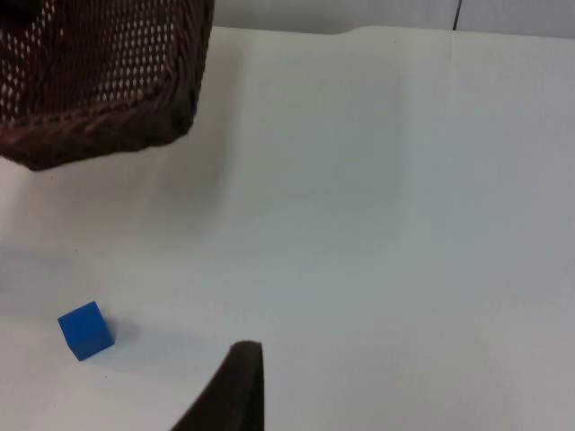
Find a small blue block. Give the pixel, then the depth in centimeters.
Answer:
(85, 331), 40.5 centimeters

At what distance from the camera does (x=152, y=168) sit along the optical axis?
1.839 feet

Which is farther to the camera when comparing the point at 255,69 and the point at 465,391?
the point at 255,69

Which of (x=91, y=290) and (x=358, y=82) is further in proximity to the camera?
(x=358, y=82)

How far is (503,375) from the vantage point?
40.7cm

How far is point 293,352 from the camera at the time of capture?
0.42 meters

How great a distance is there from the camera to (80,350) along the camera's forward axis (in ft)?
1.35

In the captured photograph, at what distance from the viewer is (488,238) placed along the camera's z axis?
1.613 ft

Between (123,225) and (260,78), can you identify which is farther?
(260,78)

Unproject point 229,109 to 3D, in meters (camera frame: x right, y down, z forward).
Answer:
(-0.065, -0.139, 0.622)

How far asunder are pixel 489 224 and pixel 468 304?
95 mm

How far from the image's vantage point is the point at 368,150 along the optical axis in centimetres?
57.2

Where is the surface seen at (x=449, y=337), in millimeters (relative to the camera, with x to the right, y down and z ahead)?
(127, 83, 429)

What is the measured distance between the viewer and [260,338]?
431 millimetres

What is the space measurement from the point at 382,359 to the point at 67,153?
27.4 cm

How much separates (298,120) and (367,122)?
0.08m

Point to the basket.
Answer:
(100, 73)

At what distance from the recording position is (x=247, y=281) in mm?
467

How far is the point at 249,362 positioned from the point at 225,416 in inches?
0.83
